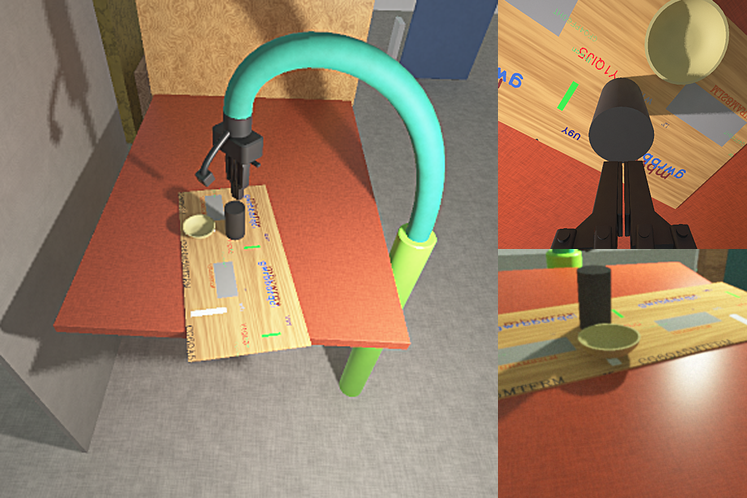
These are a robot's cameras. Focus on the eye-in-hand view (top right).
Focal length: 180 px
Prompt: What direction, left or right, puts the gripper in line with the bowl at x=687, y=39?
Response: right

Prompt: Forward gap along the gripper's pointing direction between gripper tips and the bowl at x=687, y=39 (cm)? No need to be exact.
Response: 11

